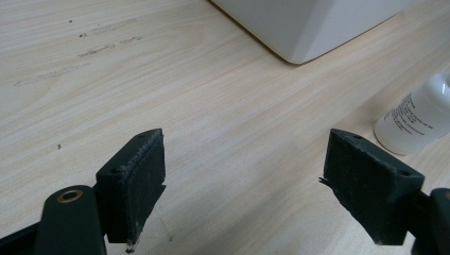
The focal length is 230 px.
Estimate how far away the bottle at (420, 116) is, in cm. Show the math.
Real size: about 3.0 cm
Edges: (405, 96), (437, 137)
Size in pixels = sqrt((437 - 405)^2 + (137 - 96)^2) = 52 px
Depth = focal length * real size / size in pixels = 230 * 3.0 / 52 = 13.3 cm
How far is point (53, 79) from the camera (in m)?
0.17
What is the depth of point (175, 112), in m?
0.16
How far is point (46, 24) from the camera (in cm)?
19.5
